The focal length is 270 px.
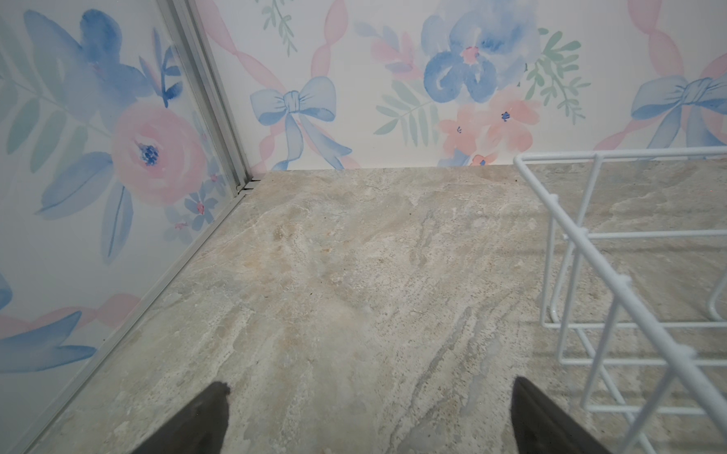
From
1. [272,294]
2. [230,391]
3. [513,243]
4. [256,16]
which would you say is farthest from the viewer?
[256,16]

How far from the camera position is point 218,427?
85mm

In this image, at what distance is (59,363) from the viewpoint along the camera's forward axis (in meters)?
0.250

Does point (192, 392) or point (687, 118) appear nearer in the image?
point (192, 392)

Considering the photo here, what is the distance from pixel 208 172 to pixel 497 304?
449 millimetres

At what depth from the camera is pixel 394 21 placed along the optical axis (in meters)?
0.379

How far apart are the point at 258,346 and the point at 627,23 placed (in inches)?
21.42

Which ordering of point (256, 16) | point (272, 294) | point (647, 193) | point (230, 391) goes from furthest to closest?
point (256, 16) > point (647, 193) > point (272, 294) > point (230, 391)

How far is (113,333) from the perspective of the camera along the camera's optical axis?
297 mm

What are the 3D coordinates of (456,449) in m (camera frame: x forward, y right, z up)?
(0.153, 0.054, -0.120)

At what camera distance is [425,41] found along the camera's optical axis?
0.387m

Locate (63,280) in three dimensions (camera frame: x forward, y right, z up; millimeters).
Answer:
(259, -283, -47)

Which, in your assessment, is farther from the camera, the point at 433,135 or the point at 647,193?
the point at 433,135

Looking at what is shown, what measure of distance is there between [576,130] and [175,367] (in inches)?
22.22

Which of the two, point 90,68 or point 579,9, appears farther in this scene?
point 579,9

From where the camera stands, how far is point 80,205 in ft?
0.903

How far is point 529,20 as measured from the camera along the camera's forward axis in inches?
14.28

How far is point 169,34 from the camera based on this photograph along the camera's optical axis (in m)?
0.385

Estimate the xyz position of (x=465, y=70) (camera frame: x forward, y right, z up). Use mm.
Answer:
(398, 145, 207)

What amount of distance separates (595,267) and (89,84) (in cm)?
43.8

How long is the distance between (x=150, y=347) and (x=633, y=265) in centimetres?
42.7

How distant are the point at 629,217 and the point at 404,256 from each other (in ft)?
0.828

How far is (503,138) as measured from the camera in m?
0.437
